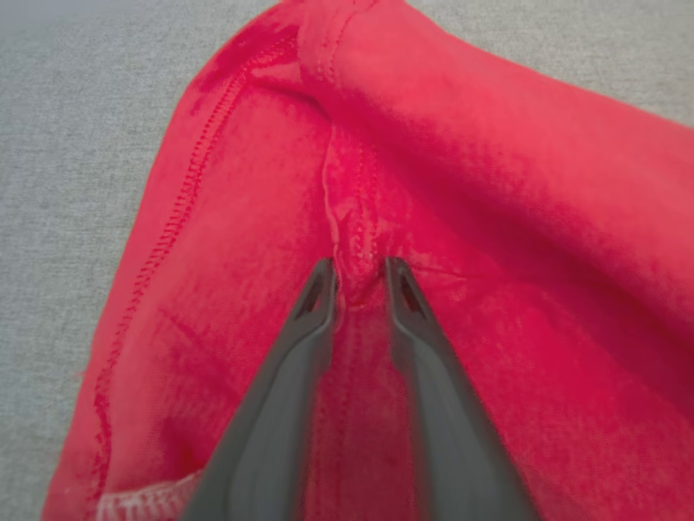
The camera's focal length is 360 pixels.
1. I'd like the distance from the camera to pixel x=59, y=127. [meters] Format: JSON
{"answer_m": 0.136}
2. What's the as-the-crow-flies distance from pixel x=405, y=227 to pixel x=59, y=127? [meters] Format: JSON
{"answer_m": 0.141}
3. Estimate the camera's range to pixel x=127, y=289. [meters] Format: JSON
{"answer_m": 0.108}
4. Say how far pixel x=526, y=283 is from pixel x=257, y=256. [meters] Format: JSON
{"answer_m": 0.080}
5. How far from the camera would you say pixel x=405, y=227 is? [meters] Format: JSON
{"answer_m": 0.107}
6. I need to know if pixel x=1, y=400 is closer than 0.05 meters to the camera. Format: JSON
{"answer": false}
